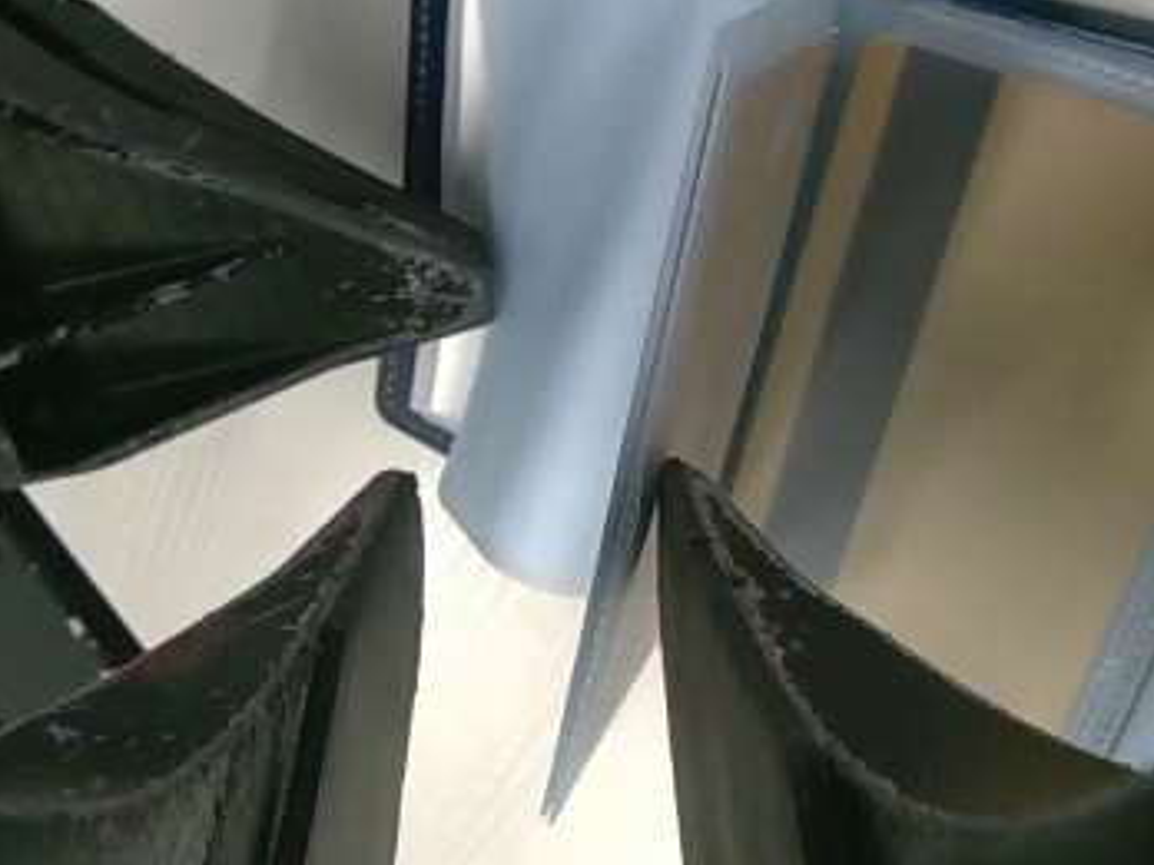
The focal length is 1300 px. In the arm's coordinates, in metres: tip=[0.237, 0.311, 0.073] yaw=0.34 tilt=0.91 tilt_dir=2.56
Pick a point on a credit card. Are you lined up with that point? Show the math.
Credit card: pixel (1105, 379)
Going straight down, the gripper lands at: (733, 421)
Error right in the picture ≈ 0.046 m
Error up in the picture ≈ 0.011 m
Picture right, in the arm's axes = (cos(yaw), sin(yaw)) = (cos(0.34), sin(0.34)) = (0.943, 0.333)
Picture up, in the arm's axes = (-sin(yaw), cos(yaw)) = (-0.333, 0.943)
Move = error right * picture right + error up * picture up = 0.046 * (0.943, 0.333) + 0.011 * (-0.333, 0.943) = (0.040, 0.026) m
Target = tip + move = (0.237, 0.311) + (0.040, 0.026) = (0.277, 0.337) m
Distance to move = sqrt(0.040^2 + 0.026^2) = 0.048 m
Lined up (within 0.02 m)? 0.048 >= 0.02, so no
